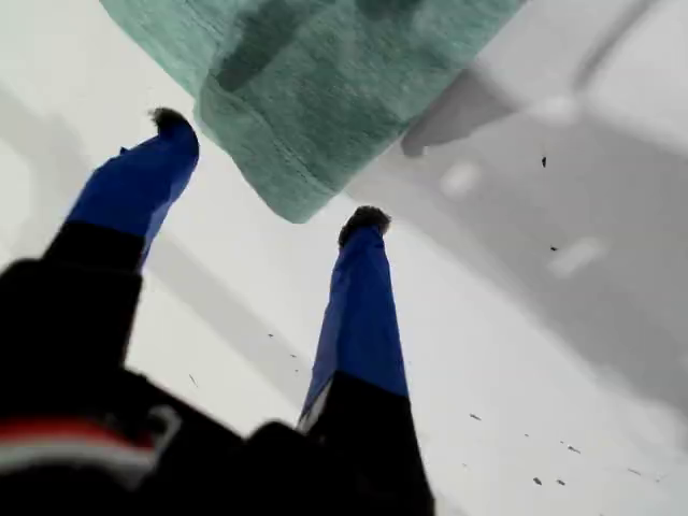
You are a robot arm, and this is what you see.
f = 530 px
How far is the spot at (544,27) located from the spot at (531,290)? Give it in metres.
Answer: 0.074 m
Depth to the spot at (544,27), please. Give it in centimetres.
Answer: 11.7 cm
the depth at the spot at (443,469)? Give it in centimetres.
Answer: 23.5 cm
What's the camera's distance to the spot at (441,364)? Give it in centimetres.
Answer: 19.6 cm
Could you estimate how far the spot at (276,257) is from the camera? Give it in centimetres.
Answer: 20.4 cm
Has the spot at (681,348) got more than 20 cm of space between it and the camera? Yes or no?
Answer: No
